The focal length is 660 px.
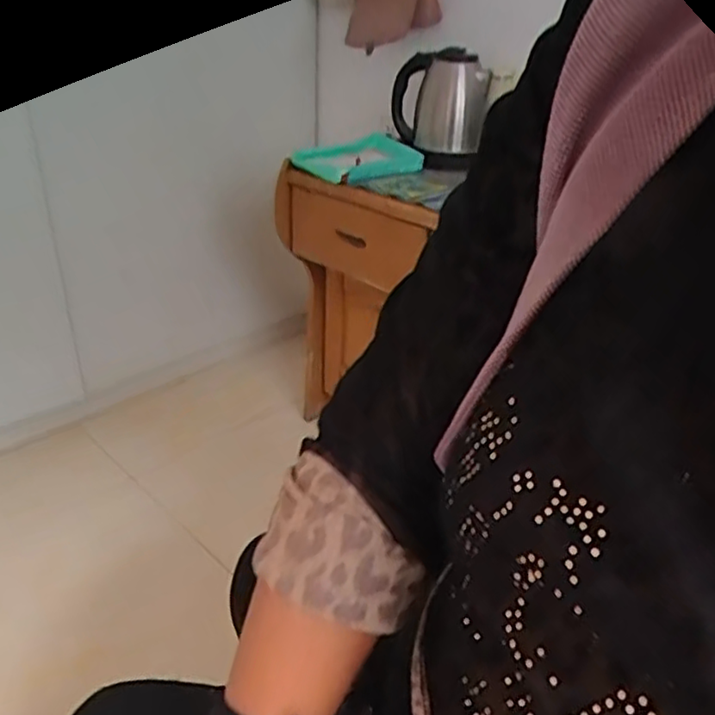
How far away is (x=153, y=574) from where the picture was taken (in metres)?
1.654

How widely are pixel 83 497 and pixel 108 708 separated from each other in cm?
120.9

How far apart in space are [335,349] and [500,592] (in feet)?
5.395

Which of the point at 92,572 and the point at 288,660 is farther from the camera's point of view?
the point at 92,572

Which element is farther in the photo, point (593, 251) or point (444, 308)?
point (444, 308)

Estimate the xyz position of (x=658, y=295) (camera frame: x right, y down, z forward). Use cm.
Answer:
(8.9, -1.8, 19.4)

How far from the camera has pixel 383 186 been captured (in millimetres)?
1467

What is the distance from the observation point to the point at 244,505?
180.6cm

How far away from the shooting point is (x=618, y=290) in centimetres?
20.5

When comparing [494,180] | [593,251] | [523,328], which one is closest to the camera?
[593,251]

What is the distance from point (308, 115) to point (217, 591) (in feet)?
5.506

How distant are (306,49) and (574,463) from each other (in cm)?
259.5

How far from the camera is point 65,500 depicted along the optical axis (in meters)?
1.577

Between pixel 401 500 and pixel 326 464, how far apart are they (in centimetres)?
4.2

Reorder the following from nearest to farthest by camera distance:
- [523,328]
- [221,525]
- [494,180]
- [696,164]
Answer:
1. [696,164]
2. [523,328]
3. [494,180]
4. [221,525]

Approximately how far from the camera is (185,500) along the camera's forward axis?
67.61 inches

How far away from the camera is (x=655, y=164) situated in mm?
201

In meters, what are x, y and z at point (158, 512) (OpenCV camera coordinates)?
(-0.504, 0.393, 1.662)

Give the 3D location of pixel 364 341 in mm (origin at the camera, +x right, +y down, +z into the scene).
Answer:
(21, -47, 1920)

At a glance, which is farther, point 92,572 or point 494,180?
point 92,572

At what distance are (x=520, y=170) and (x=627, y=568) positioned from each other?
6.11 inches

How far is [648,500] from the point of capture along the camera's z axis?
18.9 cm

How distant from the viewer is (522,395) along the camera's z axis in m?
0.237
